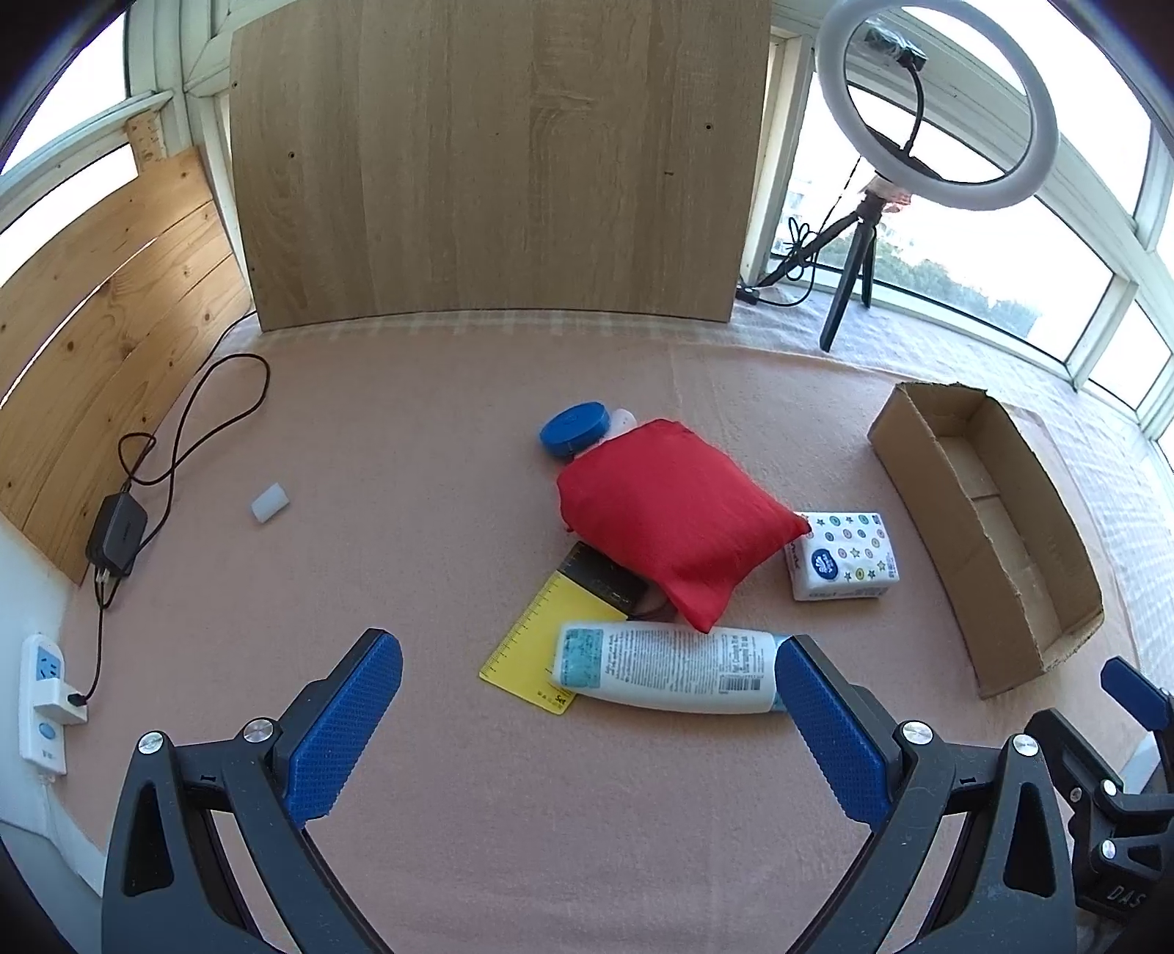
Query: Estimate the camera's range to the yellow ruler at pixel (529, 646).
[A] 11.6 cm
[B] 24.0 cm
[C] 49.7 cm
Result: B
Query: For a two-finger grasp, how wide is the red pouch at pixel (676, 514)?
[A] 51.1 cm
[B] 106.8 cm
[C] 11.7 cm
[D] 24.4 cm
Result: C
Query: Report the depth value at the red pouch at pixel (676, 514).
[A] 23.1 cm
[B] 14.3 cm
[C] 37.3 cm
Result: A
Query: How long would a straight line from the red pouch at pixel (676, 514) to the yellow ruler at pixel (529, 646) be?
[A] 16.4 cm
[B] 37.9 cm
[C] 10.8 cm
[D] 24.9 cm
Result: C
